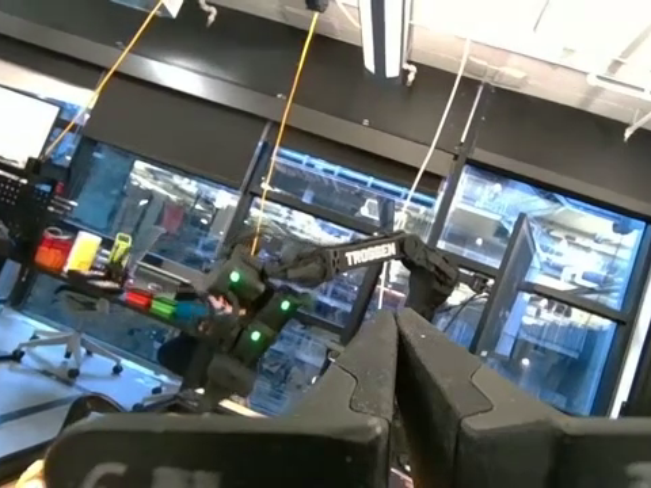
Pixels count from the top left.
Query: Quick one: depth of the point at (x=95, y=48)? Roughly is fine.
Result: 3.8 meters
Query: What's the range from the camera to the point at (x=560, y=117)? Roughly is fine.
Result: 3.2 meters
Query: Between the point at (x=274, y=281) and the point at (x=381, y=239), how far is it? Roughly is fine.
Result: 0.2 meters
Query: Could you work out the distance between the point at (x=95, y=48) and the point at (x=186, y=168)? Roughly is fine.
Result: 1.3 meters
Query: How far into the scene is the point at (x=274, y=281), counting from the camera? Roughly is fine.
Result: 0.6 meters
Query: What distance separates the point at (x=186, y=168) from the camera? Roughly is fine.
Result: 3.6 meters
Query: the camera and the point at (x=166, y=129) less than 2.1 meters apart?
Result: no
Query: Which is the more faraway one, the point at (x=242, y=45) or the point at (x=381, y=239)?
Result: the point at (x=242, y=45)
